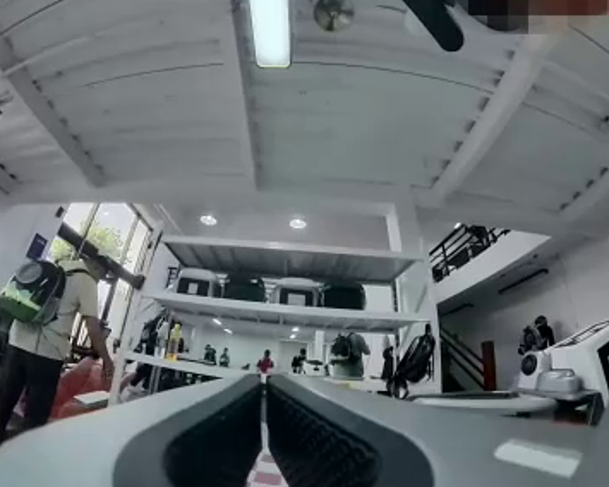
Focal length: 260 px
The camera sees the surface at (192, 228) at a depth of 689 centimeters.
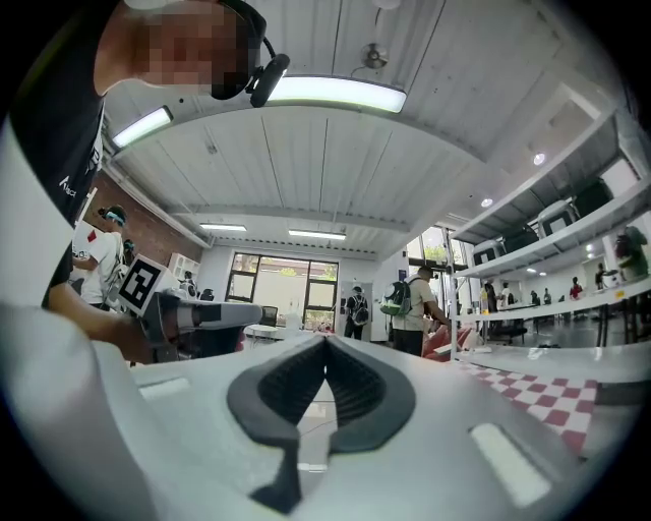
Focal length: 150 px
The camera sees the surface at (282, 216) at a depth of 309 centimeters.
